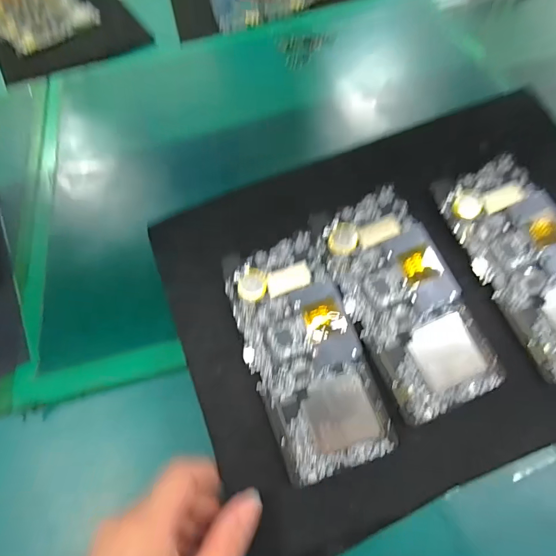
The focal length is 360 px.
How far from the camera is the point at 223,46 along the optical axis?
1.833 feet

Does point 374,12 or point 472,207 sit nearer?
point 472,207

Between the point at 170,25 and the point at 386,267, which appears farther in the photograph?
the point at 170,25

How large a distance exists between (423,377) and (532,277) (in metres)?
0.107

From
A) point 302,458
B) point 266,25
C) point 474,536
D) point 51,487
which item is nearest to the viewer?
point 302,458

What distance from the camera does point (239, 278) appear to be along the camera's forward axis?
0.259 metres

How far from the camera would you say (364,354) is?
0.245 metres

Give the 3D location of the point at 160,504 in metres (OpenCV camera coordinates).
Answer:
(-0.064, 0.125, 0.199)

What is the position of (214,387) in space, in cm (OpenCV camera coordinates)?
(-4.4, 7.5, 24.8)

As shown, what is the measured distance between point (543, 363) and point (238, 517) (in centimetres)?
21.7

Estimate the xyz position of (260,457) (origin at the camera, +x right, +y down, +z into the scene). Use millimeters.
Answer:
(-11, 117, 236)

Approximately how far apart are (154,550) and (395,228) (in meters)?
0.240

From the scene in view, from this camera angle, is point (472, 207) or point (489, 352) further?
point (472, 207)

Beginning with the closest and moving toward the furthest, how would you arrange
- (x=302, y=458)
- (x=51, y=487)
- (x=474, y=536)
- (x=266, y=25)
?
(x=302, y=458) < (x=474, y=536) < (x=51, y=487) < (x=266, y=25)

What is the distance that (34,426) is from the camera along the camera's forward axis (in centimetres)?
32.4

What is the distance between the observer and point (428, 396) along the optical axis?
0.237 meters

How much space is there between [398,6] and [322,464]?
66.6 centimetres

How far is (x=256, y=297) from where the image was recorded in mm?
256

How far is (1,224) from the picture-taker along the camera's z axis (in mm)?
411

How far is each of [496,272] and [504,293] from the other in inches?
0.61

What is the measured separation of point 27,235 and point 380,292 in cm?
39.0

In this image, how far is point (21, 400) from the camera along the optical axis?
320 mm

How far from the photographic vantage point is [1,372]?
32.6 cm
